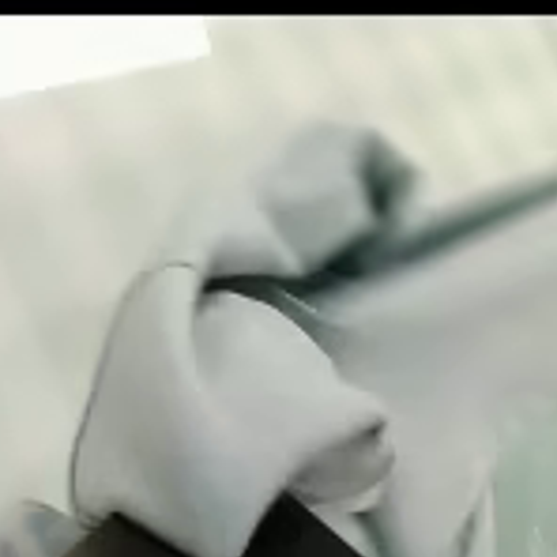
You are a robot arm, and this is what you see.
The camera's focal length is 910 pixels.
For this image, is the spot at (95, 261) less than 40 centimeters away from the camera? Write 1 for yes and 0 for no.
0
The spot at (103, 295) is how far from the camera?
57.5 centimeters
Need depth of the spot at (39, 54) from the camera.
61.1 centimeters
Checking: how far is the spot at (238, 163) from my camera right now?
67.2 centimeters
Please compare the spot at (62, 250) and the spot at (513, 453) and say which is nearer to the camera.
the spot at (62, 250)
What's the range from the camera to the spot at (95, 284)?
57.5 centimeters
How far is the spot at (513, 453) from the spot at (238, 163)?
30.0 centimeters
